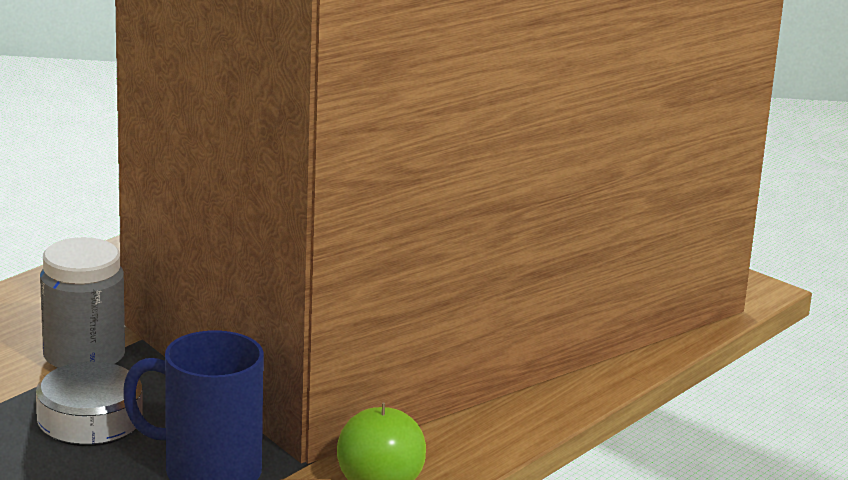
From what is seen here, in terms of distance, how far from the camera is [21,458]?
1.61m

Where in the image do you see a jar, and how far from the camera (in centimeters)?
[82, 302], 169.9 centimeters

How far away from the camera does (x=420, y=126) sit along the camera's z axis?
1561mm

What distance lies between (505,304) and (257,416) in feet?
0.81

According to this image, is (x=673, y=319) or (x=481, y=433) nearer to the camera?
(x=481, y=433)

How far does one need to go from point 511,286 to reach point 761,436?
4.489 feet

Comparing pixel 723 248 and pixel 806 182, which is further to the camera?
pixel 806 182

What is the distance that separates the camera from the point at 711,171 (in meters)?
1.79

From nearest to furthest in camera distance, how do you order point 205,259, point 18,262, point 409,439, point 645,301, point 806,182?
point 409,439 < point 205,259 < point 645,301 < point 18,262 < point 806,182

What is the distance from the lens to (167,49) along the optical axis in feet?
5.38

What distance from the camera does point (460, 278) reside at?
1.65 m

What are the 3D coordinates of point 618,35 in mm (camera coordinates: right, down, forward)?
(158, -166, 1659)

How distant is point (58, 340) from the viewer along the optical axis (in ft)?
5.64

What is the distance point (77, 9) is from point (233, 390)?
2.78 m

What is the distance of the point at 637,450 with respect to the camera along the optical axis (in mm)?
2917

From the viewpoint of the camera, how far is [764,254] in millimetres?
3533

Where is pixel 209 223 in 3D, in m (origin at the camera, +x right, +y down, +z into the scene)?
(-0.174, -0.013, 1.651)

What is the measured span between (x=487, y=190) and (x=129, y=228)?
1.103ft
